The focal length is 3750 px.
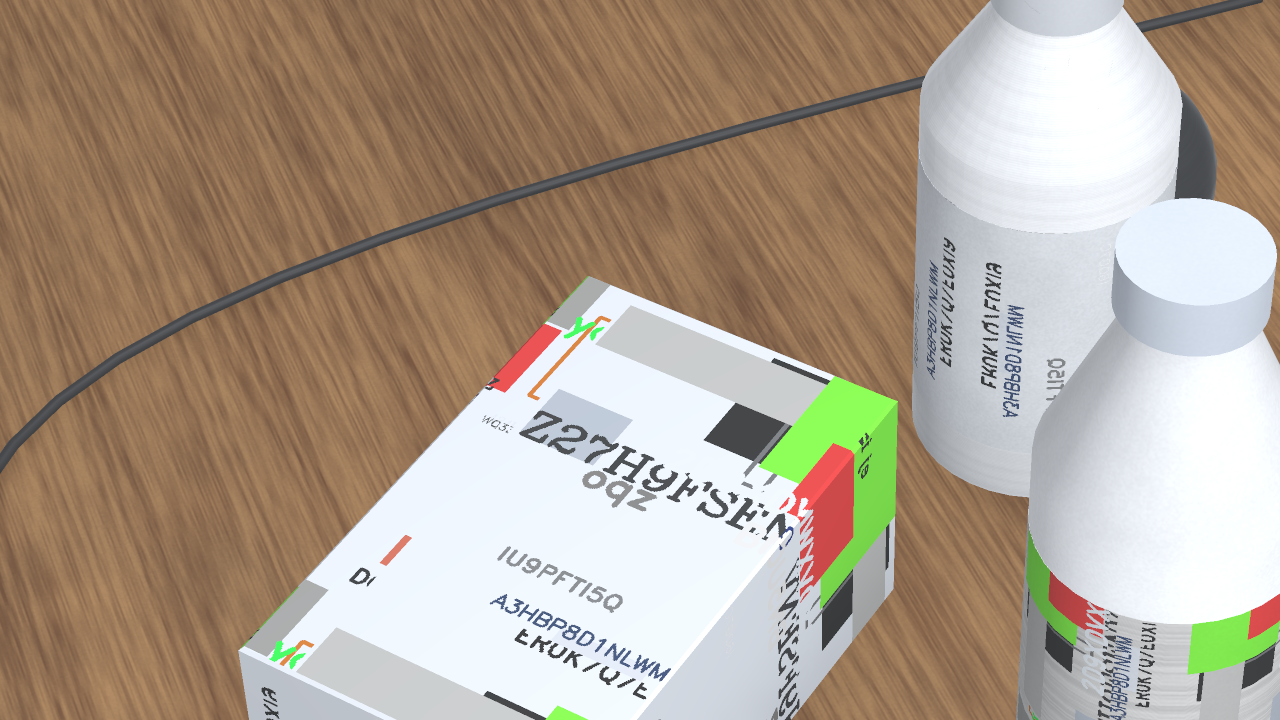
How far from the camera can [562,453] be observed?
2.727 feet

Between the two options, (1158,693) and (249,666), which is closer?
(1158,693)

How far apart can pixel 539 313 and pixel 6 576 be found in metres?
0.15

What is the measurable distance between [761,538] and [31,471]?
0.684 feet

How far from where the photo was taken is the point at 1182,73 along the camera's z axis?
3.343ft

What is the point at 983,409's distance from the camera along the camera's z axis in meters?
0.89

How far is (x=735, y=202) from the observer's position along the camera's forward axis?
986 millimetres

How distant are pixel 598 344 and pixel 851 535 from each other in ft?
0.24

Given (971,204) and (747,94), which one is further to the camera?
(747,94)

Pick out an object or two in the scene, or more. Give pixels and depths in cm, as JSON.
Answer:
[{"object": "bottle", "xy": [1162, 489], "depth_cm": 71.3}]

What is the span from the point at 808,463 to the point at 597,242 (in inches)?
6.55

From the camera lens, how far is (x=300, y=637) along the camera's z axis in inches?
31.25

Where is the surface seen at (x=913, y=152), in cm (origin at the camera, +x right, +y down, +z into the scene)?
(7.3, -5.5, 99.9)

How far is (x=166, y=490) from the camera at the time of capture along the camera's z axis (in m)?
0.92

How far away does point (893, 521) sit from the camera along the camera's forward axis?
2.844 feet

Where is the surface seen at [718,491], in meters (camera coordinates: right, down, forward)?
(0.017, 0.029, 0.821)

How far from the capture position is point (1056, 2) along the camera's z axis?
81.9cm

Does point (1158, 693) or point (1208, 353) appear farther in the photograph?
point (1158, 693)
